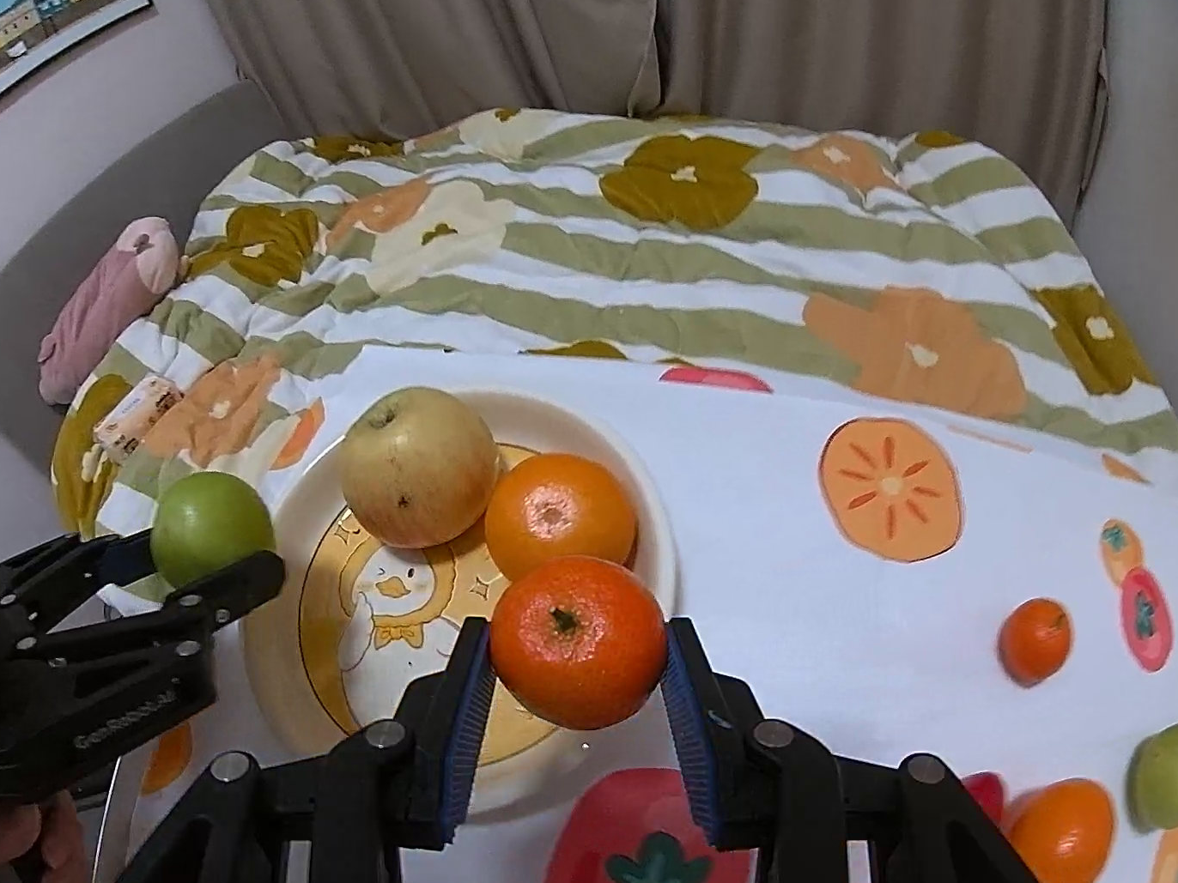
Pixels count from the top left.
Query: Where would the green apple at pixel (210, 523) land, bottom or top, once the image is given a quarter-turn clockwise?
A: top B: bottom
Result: A: top
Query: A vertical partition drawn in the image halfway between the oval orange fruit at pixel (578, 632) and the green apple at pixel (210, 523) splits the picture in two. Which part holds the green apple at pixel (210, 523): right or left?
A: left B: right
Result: A: left
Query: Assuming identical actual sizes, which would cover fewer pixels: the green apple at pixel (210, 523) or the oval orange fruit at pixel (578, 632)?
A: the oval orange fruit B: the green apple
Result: B: the green apple
